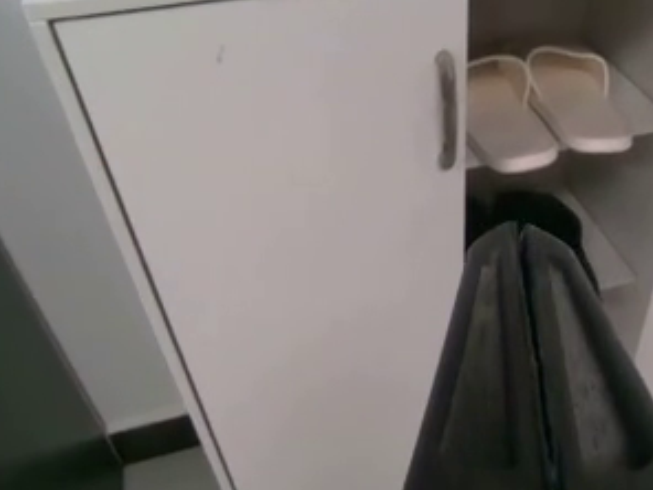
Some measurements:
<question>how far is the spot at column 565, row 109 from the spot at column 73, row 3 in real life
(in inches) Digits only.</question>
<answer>17.0</answer>
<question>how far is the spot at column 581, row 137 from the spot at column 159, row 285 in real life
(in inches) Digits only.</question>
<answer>14.9</answer>
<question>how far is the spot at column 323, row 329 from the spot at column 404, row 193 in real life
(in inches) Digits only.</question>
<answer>6.0</answer>
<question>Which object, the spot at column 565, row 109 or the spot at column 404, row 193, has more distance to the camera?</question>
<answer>spot at column 565, row 109</answer>
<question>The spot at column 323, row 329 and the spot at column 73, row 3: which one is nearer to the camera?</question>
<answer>spot at column 73, row 3</answer>
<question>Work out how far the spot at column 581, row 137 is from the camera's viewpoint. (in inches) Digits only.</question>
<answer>24.9</answer>
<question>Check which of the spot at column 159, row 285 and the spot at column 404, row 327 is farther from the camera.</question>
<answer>spot at column 404, row 327</answer>
